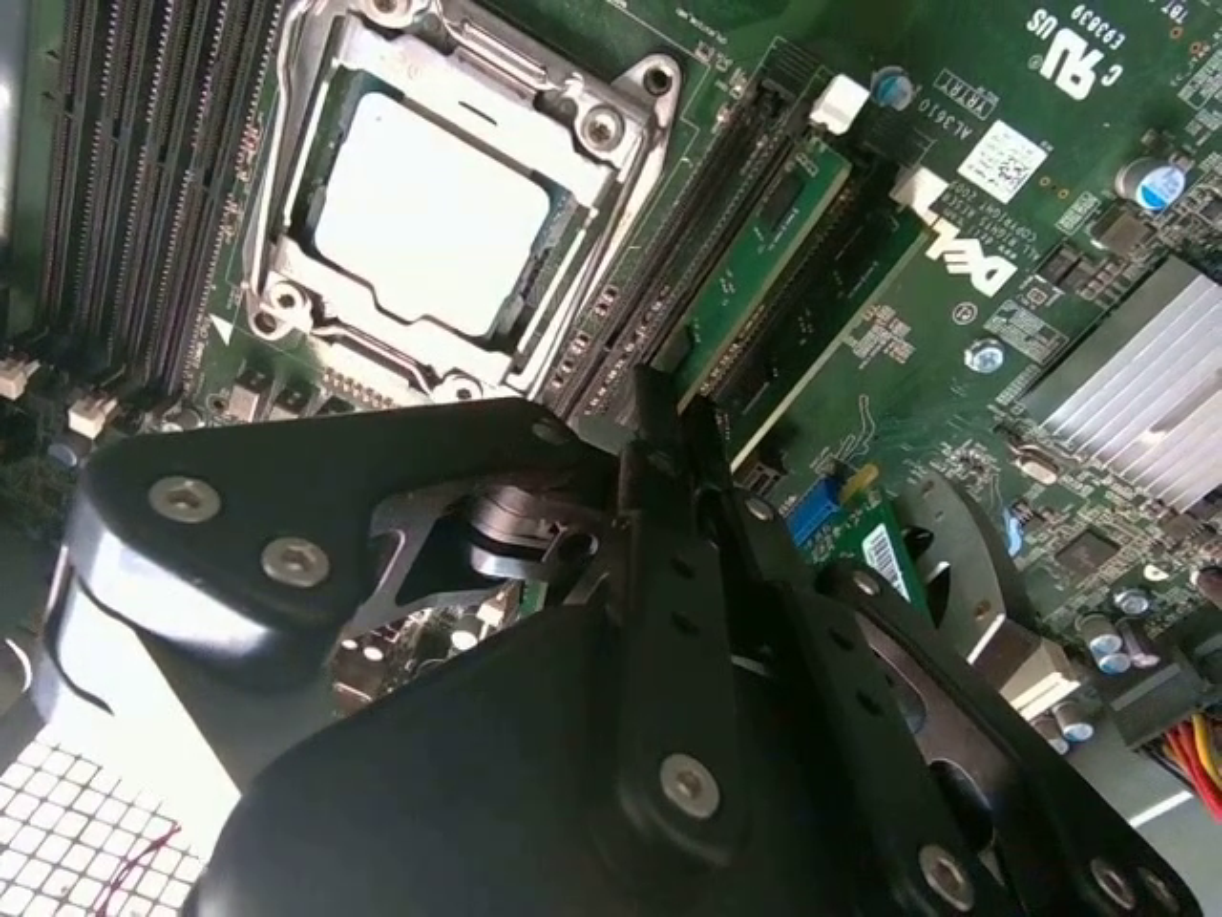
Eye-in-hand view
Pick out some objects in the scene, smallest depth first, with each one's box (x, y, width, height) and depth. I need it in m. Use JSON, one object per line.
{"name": "green computer motherboard", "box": [160, 0, 1062, 632], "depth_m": 0.137}
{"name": "blue capacitor", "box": [871, 67, 45, 44], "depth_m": 0.137}
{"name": "blue capacitor", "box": [1117, 159, 71, 55], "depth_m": 0.140}
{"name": "black RAM slot", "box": [151, 0, 128, 390], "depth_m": 0.151}
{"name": "black RAM slot", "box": [703, 166, 191, 239], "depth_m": 0.151}
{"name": "black RAM slot", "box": [40, 4, 55, 323], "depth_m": 0.154}
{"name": "black RAM slot", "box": [44, 2, 65, 329], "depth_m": 0.154}
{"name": "black RAM slot", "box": [78, 4, 71, 359], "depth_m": 0.155}
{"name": "black RAM slot", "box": [550, 90, 233, 326], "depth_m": 0.158}
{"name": "silver metal heatsink", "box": [1025, 258, 197, 252], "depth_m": 0.160}
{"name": "black RAM slot", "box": [97, 2, 73, 361], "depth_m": 0.163}
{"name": "black RAM slot", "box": [128, 4, 97, 378], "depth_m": 0.165}
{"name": "small green circuit board", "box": [810, 487, 118, 126], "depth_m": 0.168}
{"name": "black RAM slot", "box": [113, 13, 76, 340], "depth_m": 0.172}
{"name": "black RAM slot", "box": [607, 132, 191, 288], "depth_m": 0.173}
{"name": "blue capacitor", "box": [1092, 650, 40, 24], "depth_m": 0.204}

